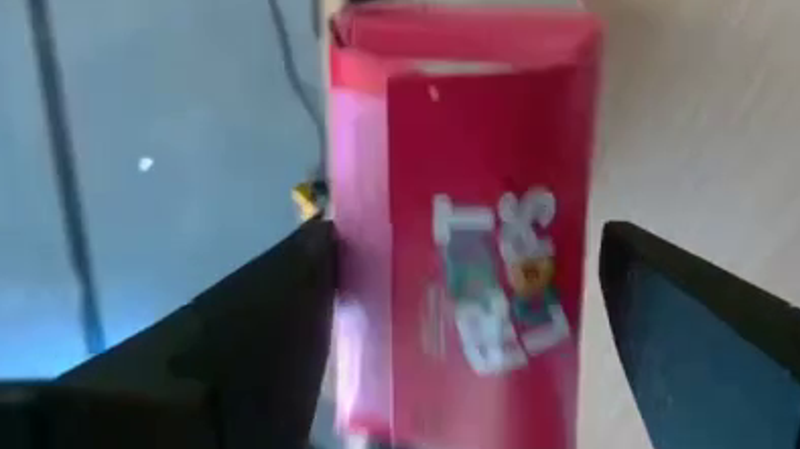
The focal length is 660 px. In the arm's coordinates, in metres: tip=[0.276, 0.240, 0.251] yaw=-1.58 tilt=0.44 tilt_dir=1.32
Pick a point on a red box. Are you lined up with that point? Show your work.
Red box: at (463, 246)
Where the gripper would land: (479, 254)
Gap right in the picture ~ 0.004 m
Gap up in the picture ~ 0.009 m
Picture right, in the arm's axes = (cos(yaw), sin(yaw)) = (cos(-1.58), sin(-1.58)) = (-0.009, -1.000)
Picture up, in the arm's axes = (-sin(yaw), cos(yaw)) = (1.000, -0.009)
Move = gap right * picture right + gap up * picture up = 0.004 * (-0.009, -1.000) + 0.009 * (1.000, -0.009) = (0.009, -0.004) m
New position = tip + move = (0.276, 0.240) + (0.009, -0.004) = (0.285, 0.236) m
Length of the move = sqrt(0.009**2 + (-0.004)**2) = 0.010 m
Lined up (within 0.02 m)? 0.010 < 0.02, so yes
